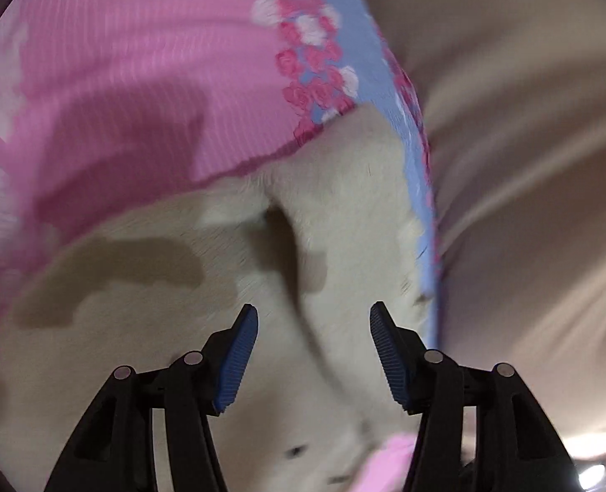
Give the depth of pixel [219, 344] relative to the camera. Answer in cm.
8.5 cm.
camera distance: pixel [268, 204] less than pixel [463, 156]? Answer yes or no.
Yes.
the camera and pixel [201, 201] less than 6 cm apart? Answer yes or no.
No.
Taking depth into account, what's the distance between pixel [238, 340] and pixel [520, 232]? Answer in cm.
50.3 cm.
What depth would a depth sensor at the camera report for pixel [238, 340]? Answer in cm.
9.1 cm.
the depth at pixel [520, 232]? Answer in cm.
34.6 cm.
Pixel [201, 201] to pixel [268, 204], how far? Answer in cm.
4.4 cm.
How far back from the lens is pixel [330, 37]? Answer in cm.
20.3 cm.
